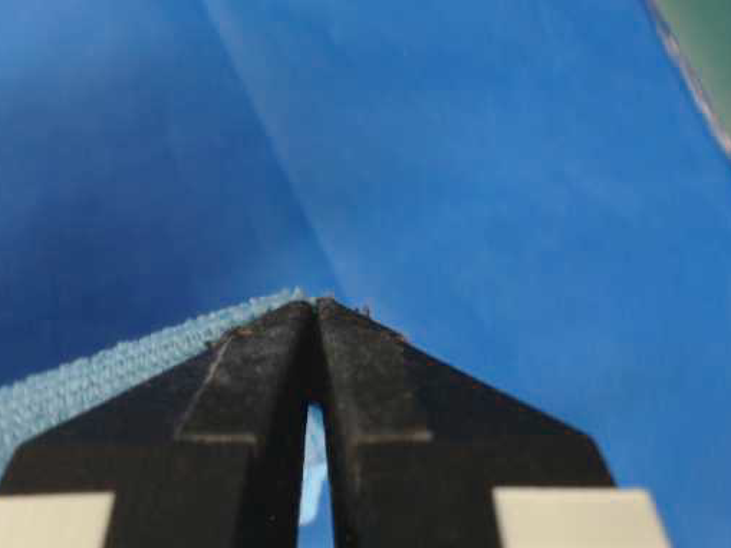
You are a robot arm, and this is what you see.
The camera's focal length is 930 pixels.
Input: Quick one: depth of the point at 49,17?
Output: roughly 32.4 cm
Input: How far does the point at 631,396 lie from the point of view of this shot?
Output: roughly 33.7 cm
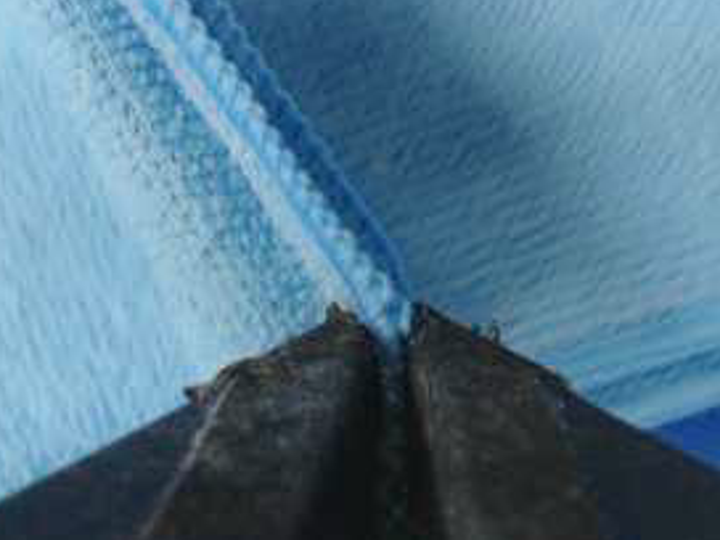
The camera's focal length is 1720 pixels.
Input: Quick one: depth of the point at 334,6?
Output: roughly 18.9 cm
Input: How far does the point at 641,369 lie from the point of view of this shot?
Output: roughly 18.6 cm
